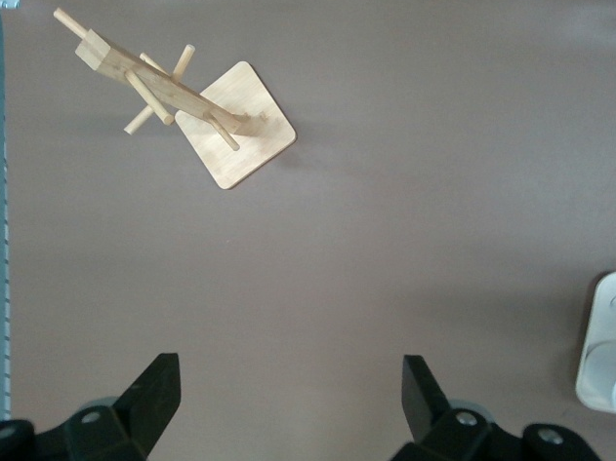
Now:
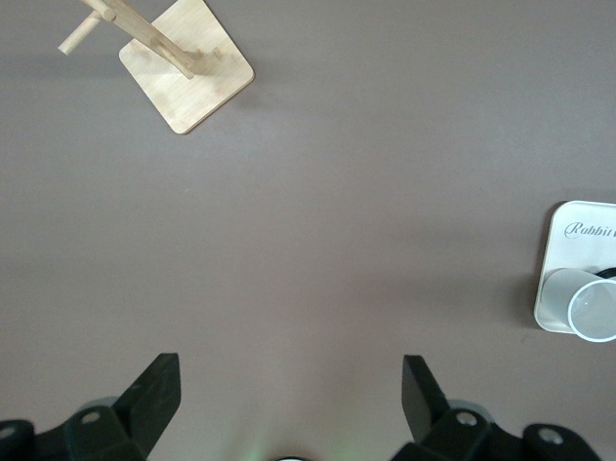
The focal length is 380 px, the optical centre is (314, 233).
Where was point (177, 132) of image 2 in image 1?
[222, 187]
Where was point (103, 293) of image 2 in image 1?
[146, 333]
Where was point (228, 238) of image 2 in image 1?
[264, 288]
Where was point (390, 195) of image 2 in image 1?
[424, 255]
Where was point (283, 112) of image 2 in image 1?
[322, 172]
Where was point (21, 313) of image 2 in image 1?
[73, 345]
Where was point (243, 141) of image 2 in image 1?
[283, 198]
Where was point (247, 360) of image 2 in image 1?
[276, 408]
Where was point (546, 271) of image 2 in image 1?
[589, 343]
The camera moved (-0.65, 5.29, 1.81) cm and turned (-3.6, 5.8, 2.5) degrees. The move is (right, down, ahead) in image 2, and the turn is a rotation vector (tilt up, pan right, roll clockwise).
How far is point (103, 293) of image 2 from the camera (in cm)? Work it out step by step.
Match in image 1: (146, 333)
Lens distortion: small
Corrected for the turn = (146, 333) rotated by (3.6, -5.8, -2.5) degrees = (105, 321)
Disparity in y = 321 - 293 = 28 px
Pixels from centre = 321 - 233 = 88 px
Depth = (focal length × move down - pixels from centre × move ahead) / disparity = (380 × 5.29 - 88 × 1.81) / 28 = (2010.2 - 159.28) / 28 = 1850.92 / 28 = 66.1 cm
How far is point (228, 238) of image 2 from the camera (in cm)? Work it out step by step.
Match in image 1: (264, 288)
Lens distortion: small
Corrected for the turn = (264, 288) rotated by (3.6, -5.8, -2.5) degrees = (227, 268)
Disparity in y = 268 - 238 = 30 px
Pixels from centre = 268 - 233 = 35 px
Depth = (focal length × move down - pixels from centre × move ahead) / disparity = (380 × 5.29 - 35 × 1.81) / 30 = (2010.2 - 63.35) / 30 = 1946.85 / 30 = 64.9 cm
